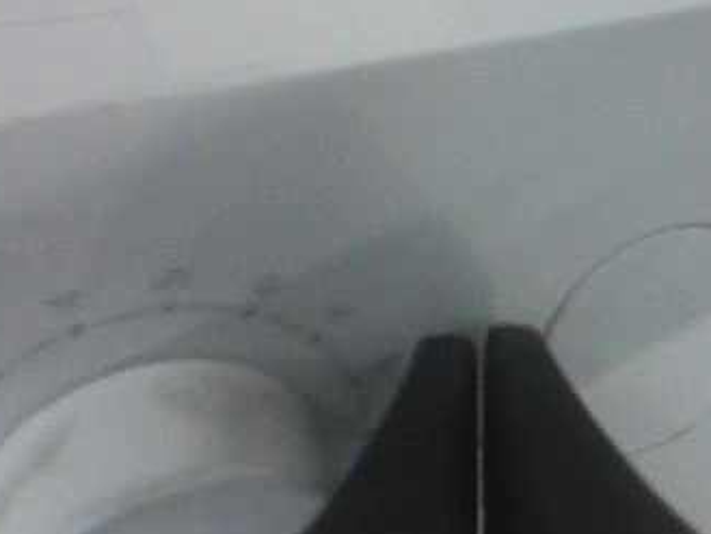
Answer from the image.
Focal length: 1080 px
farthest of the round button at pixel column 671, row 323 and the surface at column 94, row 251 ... the round button at pixel column 671, row 323
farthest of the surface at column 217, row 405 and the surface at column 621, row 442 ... the surface at column 621, row 442
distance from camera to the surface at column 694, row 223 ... 121mm
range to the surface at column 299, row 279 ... 108mm
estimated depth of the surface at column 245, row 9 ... 110mm
